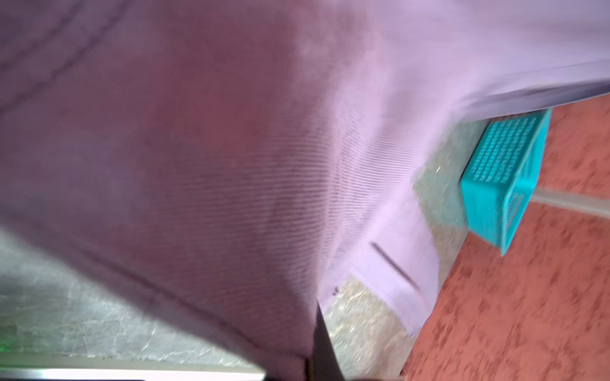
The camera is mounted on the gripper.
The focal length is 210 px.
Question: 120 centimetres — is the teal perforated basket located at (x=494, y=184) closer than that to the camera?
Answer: Yes

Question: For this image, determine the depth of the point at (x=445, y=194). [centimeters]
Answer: Somewhere near 51.0 centimetres.

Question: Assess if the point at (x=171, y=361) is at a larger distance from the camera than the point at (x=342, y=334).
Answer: No

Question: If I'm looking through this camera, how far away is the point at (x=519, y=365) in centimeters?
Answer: About 58.6 centimetres.

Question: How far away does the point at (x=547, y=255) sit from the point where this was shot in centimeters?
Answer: Roughly 66.4 centimetres.

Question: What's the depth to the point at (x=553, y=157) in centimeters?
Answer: Depth: 61.6 centimetres.

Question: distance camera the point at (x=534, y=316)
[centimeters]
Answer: The depth is 61.5 centimetres.

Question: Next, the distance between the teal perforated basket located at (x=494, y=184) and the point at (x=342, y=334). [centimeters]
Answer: The distance is about 45.4 centimetres.

